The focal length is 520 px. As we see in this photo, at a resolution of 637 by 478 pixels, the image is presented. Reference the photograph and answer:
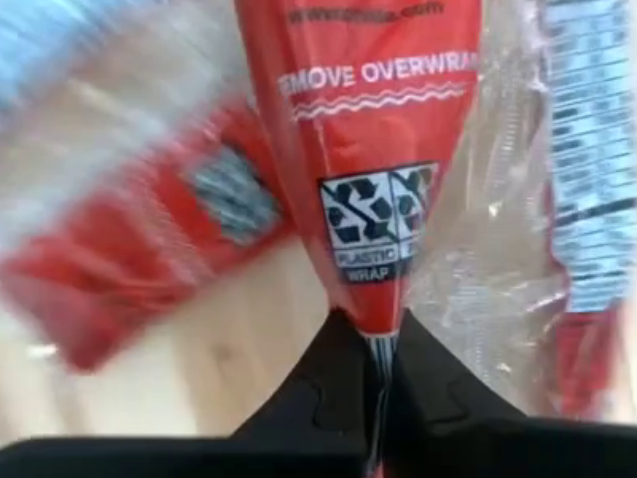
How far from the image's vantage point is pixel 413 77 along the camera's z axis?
9.0cm

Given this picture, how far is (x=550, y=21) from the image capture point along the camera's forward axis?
121 mm

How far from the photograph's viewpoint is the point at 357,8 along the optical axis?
0.089 metres

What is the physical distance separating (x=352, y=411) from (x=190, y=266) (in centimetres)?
7.5

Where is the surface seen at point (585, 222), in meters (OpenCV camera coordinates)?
(0.062, -0.004, 0.122)

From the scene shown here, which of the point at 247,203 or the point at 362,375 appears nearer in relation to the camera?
the point at 362,375

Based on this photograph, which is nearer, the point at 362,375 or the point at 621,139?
the point at 362,375

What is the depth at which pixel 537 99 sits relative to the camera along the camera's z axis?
0.122 metres

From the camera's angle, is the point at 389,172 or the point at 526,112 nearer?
the point at 389,172

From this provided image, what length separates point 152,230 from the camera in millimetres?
127

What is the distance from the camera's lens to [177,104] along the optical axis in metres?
0.127

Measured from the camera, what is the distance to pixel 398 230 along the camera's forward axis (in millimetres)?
89

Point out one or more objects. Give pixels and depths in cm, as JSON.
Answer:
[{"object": "red popcorn bag", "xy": [365, 115], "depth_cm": 8.9}]

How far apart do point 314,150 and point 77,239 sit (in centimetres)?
7.3

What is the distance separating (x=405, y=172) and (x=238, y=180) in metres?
0.050

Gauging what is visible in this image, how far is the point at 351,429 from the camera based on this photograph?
2.36 inches

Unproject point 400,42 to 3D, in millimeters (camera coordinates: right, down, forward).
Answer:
(14, -34, 89)

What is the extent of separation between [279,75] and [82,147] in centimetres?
6.6
